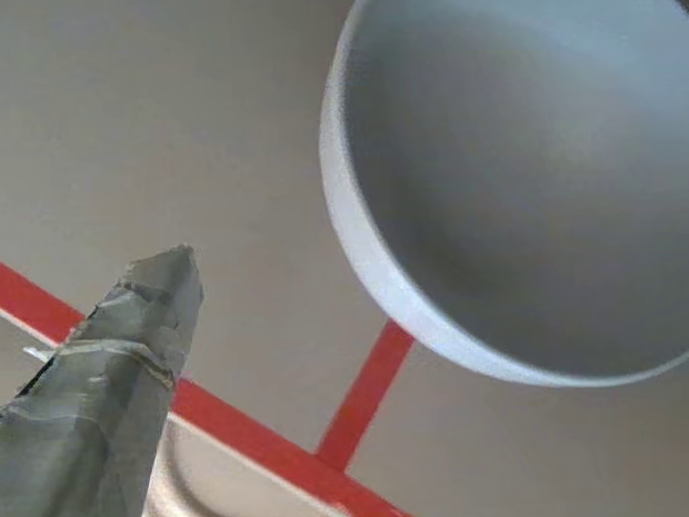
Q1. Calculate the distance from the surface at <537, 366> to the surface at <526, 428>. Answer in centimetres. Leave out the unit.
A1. 6.8

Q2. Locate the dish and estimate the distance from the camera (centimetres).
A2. <545, 146>, 20.9 cm

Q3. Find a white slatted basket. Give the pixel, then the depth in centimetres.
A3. not in the image

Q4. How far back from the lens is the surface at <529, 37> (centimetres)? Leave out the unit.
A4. 20.2

